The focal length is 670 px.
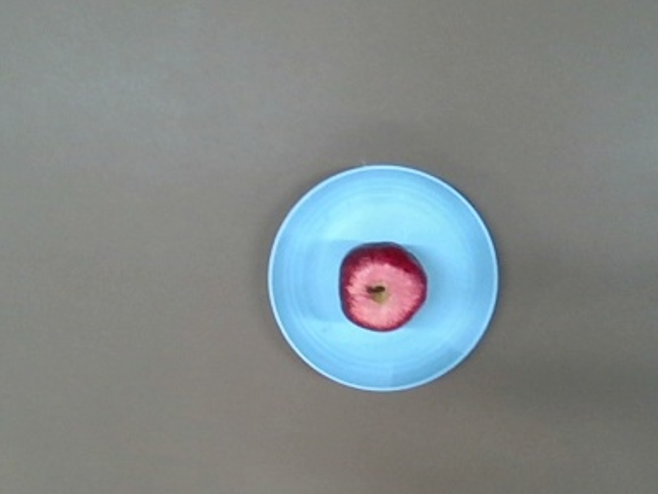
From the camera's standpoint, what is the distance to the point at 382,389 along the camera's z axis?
0.59 metres

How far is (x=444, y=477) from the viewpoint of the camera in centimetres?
62.7

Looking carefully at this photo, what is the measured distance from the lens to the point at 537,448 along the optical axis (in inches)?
24.32

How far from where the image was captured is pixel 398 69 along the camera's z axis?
58.5cm

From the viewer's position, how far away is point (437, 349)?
1.955ft

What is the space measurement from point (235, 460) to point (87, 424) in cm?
15.0

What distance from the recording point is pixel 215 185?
0.61 meters

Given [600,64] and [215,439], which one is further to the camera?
[215,439]

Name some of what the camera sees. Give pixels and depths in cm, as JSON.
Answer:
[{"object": "blue plate", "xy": [313, 296], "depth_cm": 60.6}, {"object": "apple", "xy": [382, 287], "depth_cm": 52.6}]

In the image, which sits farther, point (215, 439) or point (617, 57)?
point (215, 439)

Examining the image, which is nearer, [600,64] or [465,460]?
[600,64]

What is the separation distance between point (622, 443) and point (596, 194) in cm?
23.5

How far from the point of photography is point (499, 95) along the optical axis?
1.909 feet

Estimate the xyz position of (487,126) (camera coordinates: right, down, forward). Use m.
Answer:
(0.137, -0.103, 0.586)

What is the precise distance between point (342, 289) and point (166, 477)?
0.921ft

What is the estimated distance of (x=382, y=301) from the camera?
52.6cm

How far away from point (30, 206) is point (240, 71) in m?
0.23

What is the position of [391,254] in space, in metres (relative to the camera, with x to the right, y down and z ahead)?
(0.049, 0.007, 0.527)
